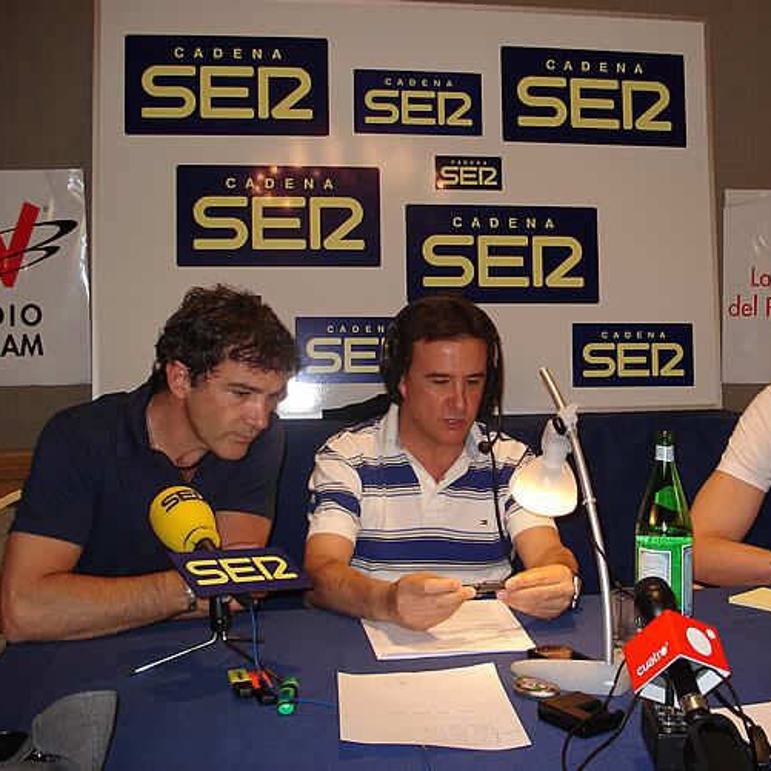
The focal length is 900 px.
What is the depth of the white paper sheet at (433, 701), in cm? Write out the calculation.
Edges: (337, 717), (513, 705)
Real span ~ 25.2 cm
Apparent span = sqrt((513 - 337)**2 + (717 - 705)**2) = 176 px
Depth = focal length * real span / apparent span = 900 * 25.2 / 176 = 128.9 cm
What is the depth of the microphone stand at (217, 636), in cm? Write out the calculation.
Edges: (130, 672), (261, 666)
Real span ~ 22.4 cm
Apparent span = sqrt((261 - 130)**2 + (672 - 666)**2) = 131 px
Depth = focal length * real span / apparent span = 900 * 22.4 / 131 = 153.9 cm
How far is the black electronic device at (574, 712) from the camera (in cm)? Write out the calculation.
Edges: (540, 699), (617, 727)
Real span ~ 11.3 cm
Apparent span = sqrt((617 - 540)**2 + (727 - 699)**2) = 82 px
Depth = focal length * real span / apparent span = 900 * 11.3 / 82 = 124.0 cm
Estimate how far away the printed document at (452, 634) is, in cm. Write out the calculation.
Edges: (365, 634), (523, 626)
Real span ~ 28.6 cm
Apparent span = sqrt((523 - 365)**2 + (634 - 626)**2) = 158 px
Depth = focal length * real span / apparent span = 900 * 28.6 / 158 = 162.9 cm
